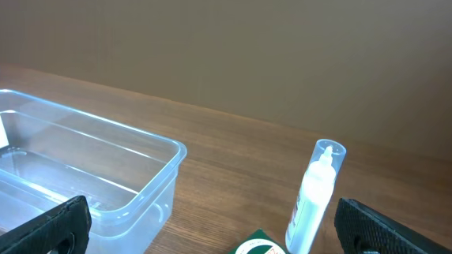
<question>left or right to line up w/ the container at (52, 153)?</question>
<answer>Going by the photo, left.</answer>
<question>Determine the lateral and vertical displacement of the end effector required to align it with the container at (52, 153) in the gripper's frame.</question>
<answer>Go 263 millimetres left and 147 millimetres down.</answer>
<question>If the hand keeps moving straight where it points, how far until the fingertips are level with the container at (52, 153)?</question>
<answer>264 millimetres along the approach axis.</answer>
